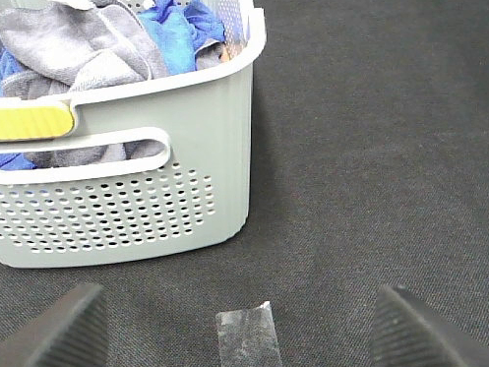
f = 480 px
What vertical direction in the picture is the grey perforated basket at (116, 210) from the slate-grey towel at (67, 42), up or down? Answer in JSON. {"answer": "down"}
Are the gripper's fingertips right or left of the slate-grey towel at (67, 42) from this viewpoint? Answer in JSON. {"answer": "right"}
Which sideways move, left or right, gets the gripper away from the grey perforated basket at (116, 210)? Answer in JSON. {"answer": "right"}
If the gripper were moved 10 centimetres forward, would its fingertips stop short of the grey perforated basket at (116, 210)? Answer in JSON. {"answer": true}
